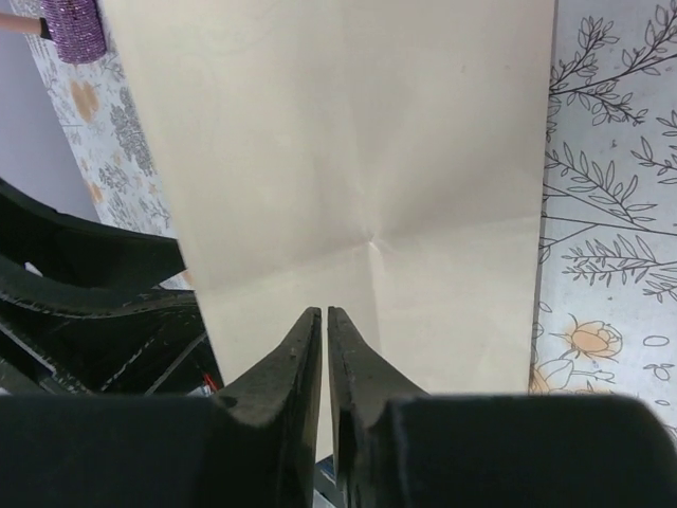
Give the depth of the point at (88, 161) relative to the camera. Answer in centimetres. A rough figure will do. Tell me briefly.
Looks like 57 centimeters.
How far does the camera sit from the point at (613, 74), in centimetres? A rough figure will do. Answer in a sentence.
I'd estimate 14 centimeters.
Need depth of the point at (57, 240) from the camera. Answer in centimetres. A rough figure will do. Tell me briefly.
About 23 centimeters.
